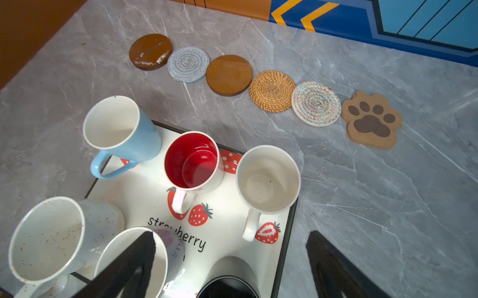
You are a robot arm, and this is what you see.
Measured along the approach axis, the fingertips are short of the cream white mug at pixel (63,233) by 0.115m.
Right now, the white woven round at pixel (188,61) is 0.420m from the gripper tips.
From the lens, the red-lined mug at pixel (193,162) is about 0.319m away.
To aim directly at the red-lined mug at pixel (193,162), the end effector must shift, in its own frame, down.
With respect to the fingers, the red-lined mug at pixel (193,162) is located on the left.
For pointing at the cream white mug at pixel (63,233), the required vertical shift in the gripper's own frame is down.
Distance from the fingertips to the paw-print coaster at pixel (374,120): 0.395m.
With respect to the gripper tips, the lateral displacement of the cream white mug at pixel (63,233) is 0.260m to the left.
